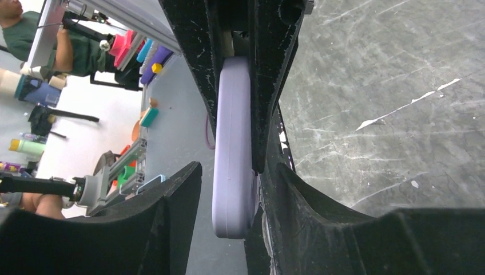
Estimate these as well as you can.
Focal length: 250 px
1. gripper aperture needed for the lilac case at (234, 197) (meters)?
0.013m
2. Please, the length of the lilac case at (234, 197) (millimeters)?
68mm
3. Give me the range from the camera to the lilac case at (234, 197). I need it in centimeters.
8.5cm
